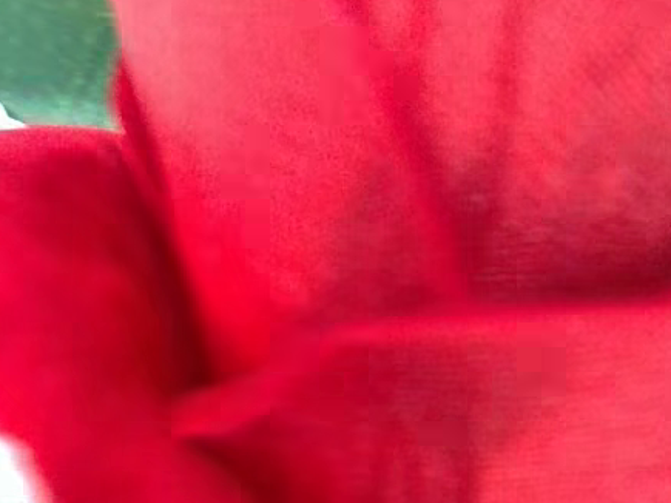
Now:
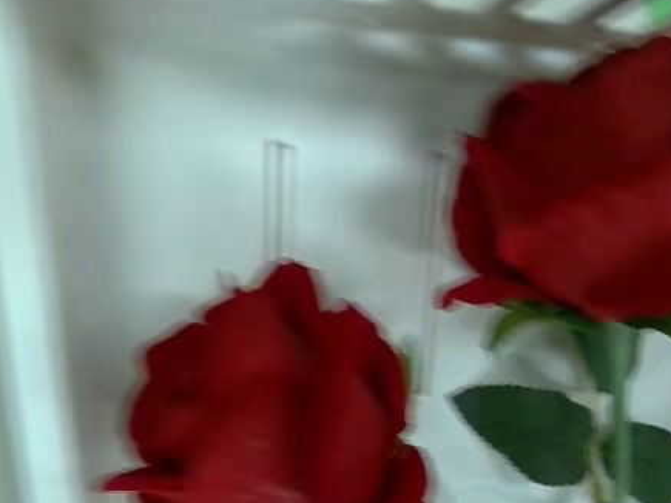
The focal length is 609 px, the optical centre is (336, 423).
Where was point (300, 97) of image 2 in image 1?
out of view
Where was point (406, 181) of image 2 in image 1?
out of view
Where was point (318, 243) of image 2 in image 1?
out of view
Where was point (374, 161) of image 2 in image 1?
out of view
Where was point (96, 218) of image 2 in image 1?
out of view
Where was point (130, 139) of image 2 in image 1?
out of view
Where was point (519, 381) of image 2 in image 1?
out of view
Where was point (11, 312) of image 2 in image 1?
out of view
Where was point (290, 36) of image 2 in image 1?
out of view
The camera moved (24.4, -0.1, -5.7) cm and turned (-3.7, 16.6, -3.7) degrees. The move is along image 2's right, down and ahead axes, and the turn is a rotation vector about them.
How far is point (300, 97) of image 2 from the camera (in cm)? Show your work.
Same point in image 1: out of view, so can't triangulate
Depth by eye ≈ 16.4 cm
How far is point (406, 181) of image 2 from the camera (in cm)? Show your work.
Same point in image 1: out of view, so can't triangulate
Depth by eye ≈ 17.5 cm
